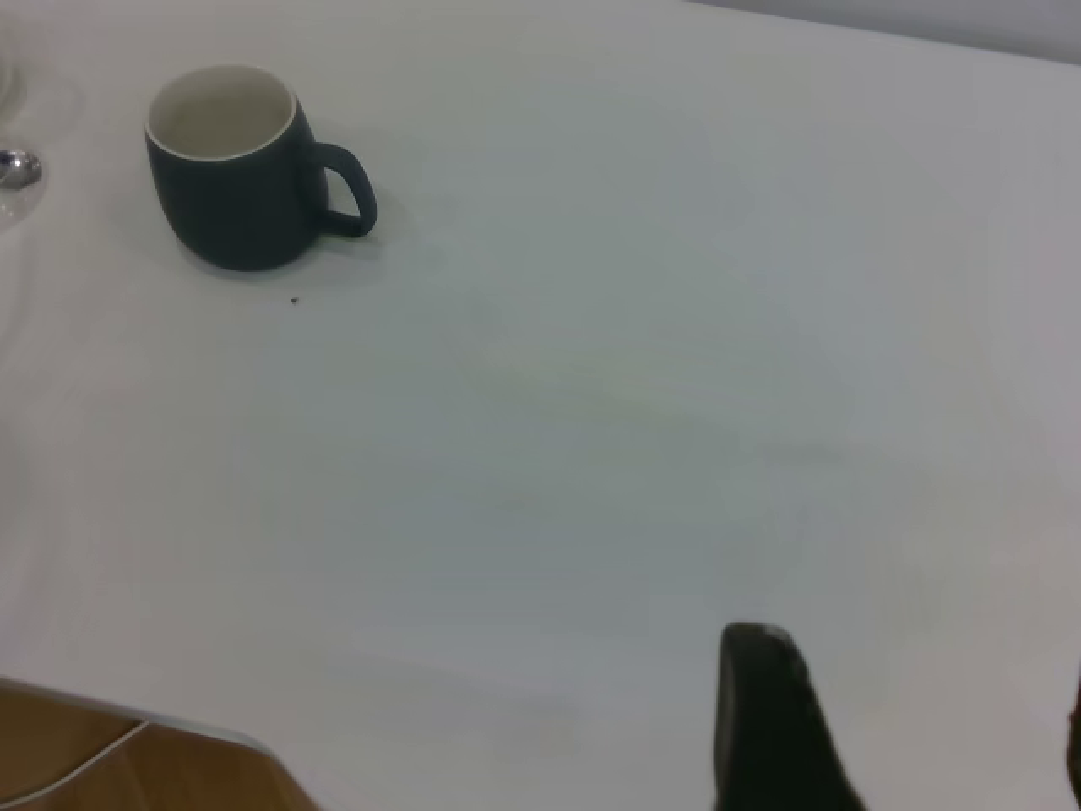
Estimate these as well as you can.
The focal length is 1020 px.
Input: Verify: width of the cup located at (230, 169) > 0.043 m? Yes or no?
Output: Yes
